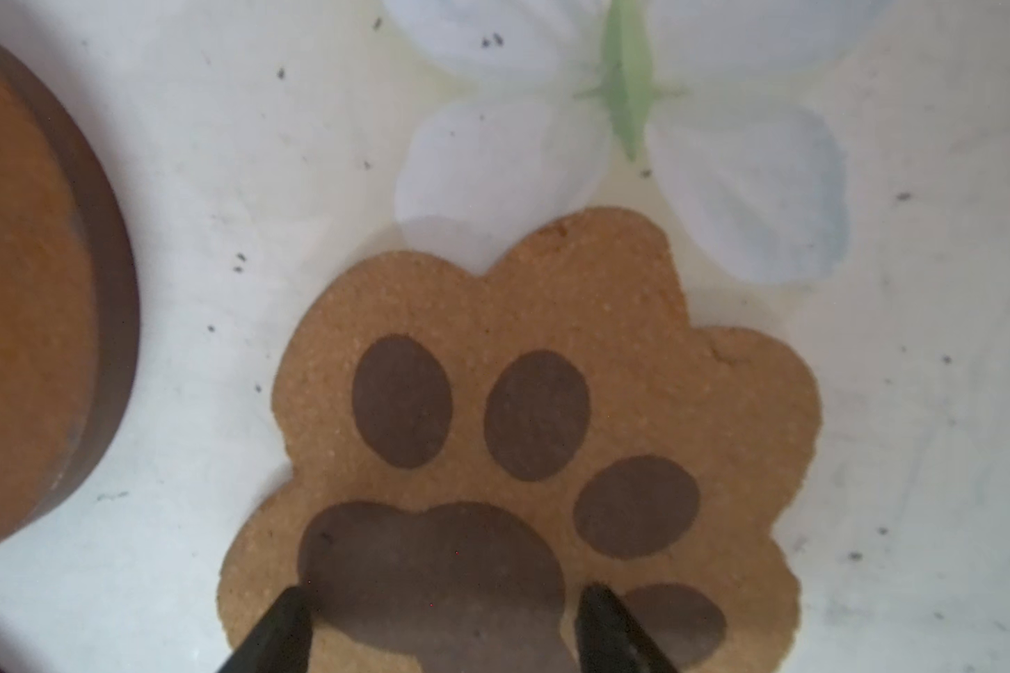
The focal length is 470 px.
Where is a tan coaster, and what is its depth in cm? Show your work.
Location: (533, 441)
Edges: (293, 473), (804, 473)
Apparent size = 804 - 293 = 511 px
Actual size ≈ 10.2 cm
Depth = focal length × actual size / apparent size = 470 × 10.2 / 511 = 9.4 cm
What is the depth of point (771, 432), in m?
0.092
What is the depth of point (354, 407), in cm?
9.4
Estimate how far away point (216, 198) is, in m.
0.094
